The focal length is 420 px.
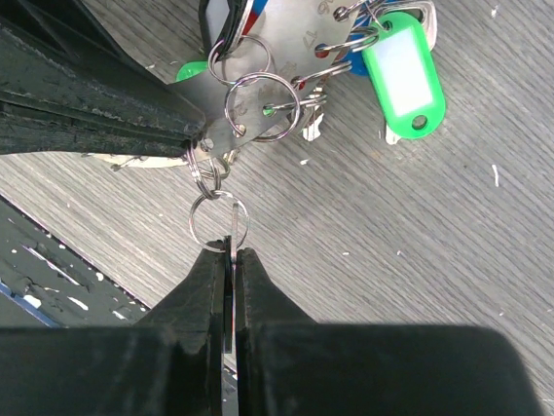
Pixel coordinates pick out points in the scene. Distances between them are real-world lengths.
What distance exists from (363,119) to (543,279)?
0.107m

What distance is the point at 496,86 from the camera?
0.527ft

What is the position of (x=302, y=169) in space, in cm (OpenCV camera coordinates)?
(1.1, -1.7, 18.7)

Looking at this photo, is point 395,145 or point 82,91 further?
point 395,145

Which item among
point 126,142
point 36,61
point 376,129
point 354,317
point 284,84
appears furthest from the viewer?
point 354,317

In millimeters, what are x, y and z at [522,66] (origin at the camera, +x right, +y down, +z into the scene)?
(87, -50, 157)

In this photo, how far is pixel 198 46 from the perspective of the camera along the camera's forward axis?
0.169 metres

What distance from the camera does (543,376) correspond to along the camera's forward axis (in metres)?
0.216

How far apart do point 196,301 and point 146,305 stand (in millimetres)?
164

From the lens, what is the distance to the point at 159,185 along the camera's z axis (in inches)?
7.92

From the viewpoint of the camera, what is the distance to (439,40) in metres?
0.156

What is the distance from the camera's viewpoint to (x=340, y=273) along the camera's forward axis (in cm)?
20.8

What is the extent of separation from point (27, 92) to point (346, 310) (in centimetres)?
17.8

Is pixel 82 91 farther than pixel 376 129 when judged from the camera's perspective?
No

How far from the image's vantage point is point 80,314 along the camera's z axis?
0.250 metres

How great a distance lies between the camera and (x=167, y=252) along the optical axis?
0.219 m

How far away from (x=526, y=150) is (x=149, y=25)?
157 mm

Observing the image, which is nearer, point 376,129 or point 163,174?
point 376,129

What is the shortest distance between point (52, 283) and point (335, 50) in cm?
21.2

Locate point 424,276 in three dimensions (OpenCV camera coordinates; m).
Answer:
(0.067, 0.031, 0.201)

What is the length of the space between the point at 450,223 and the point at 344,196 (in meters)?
0.046

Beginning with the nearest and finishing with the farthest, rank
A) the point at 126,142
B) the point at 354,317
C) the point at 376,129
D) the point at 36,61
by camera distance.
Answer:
the point at 36,61
the point at 126,142
the point at 376,129
the point at 354,317

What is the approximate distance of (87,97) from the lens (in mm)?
88
